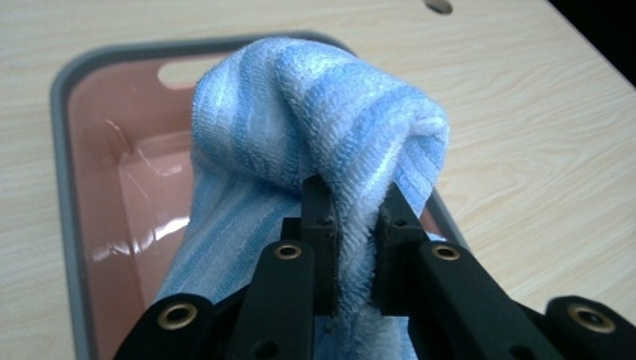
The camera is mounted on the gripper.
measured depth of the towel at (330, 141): 9cm.
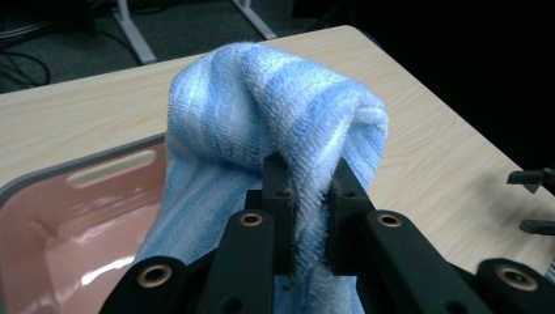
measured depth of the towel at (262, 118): 11cm.
